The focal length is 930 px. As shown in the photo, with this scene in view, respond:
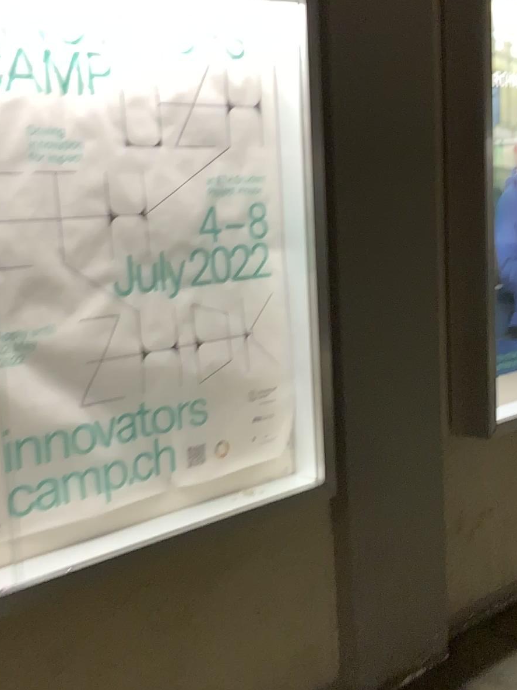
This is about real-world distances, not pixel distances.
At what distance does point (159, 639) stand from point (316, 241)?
1.15 metres

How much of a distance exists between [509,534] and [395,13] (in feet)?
6.36

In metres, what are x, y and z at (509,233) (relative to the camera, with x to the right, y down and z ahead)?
(0.88, -0.39, 3.22)

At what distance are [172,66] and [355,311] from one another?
88 cm

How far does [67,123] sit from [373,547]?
156cm

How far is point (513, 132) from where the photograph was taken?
3222mm

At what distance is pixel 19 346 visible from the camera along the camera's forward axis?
6.83 feet

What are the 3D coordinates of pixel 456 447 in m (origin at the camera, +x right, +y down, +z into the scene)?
(0.69, 0.35, 3.22)

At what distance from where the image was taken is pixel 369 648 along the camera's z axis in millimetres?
2907

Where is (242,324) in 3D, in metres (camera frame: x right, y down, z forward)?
(-0.04, -0.05, 2.50)

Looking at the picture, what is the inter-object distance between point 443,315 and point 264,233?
0.76 meters

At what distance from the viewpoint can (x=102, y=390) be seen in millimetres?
2231

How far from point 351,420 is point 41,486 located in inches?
38.6

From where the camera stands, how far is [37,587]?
2.13 metres

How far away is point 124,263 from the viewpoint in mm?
2239

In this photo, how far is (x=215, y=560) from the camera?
2.56 meters

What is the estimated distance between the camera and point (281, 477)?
265cm

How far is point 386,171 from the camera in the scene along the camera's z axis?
2.73 metres
